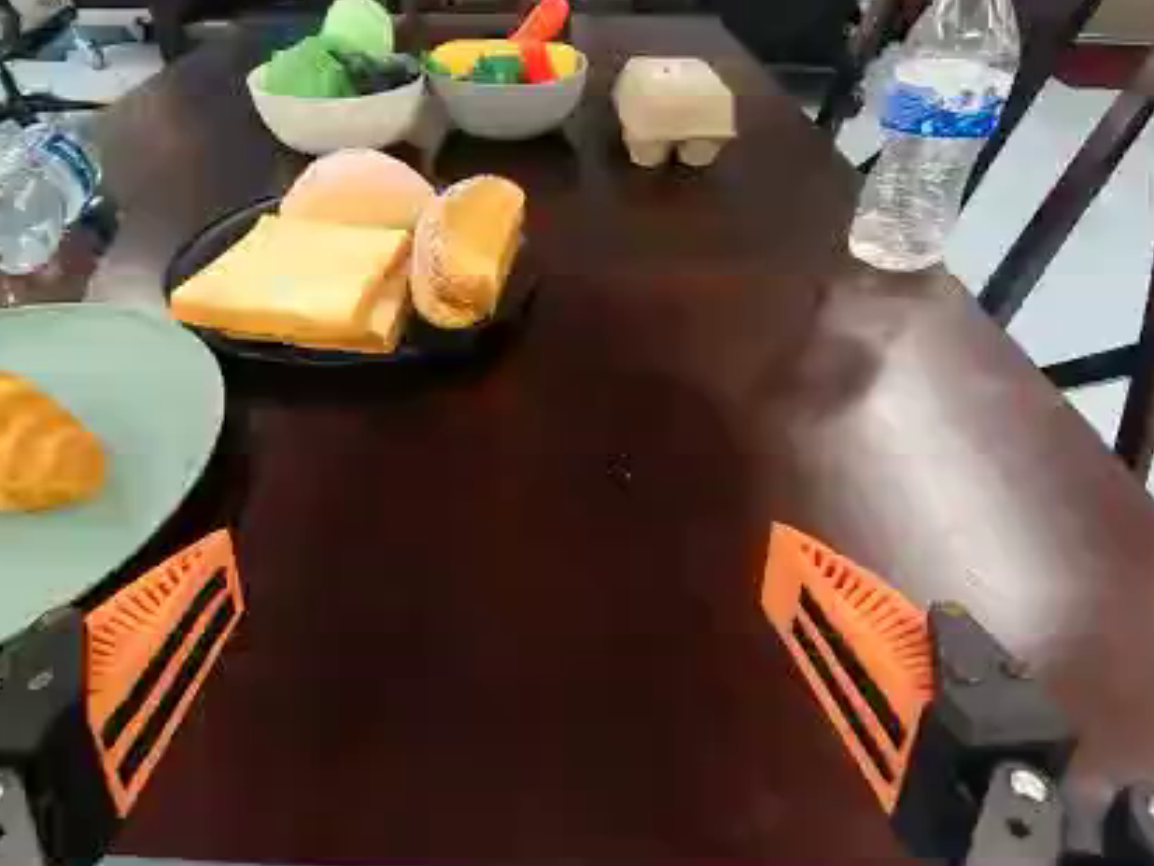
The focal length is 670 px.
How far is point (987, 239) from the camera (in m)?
1.99
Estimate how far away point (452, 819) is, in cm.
21.4
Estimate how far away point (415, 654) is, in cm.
25.7
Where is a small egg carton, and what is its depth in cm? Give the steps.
Position in the image: (676, 105)
Opposite edges: (620, 112), (732, 112)
Size in the image = 732 − 620 = 112 px
True size ≈ 9.8 cm
Depth = focal length × true size / size in the image = 670 × 9.8 / 112 = 58.6 cm
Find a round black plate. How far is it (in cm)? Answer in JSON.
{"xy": [427, 343], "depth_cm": 39.4}
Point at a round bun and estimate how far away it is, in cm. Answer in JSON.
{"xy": [351, 183], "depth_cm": 47.6}
